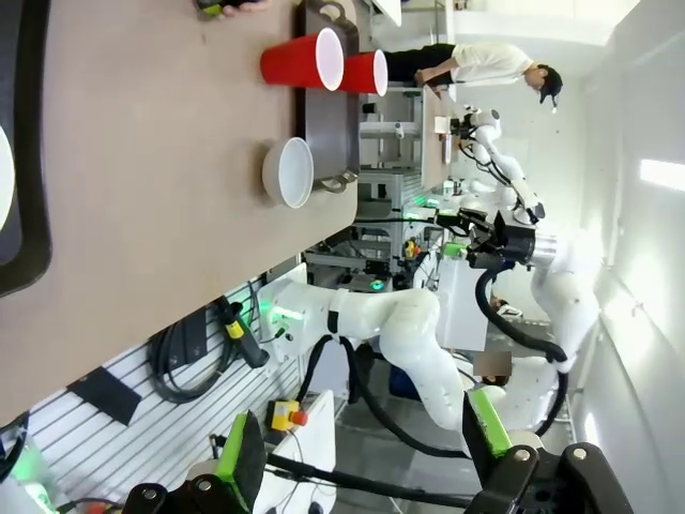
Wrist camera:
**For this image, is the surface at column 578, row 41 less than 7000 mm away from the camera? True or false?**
True.

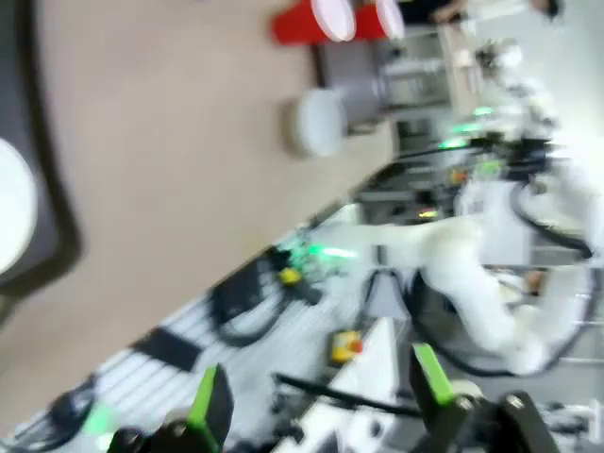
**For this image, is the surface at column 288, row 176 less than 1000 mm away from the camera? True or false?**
True.

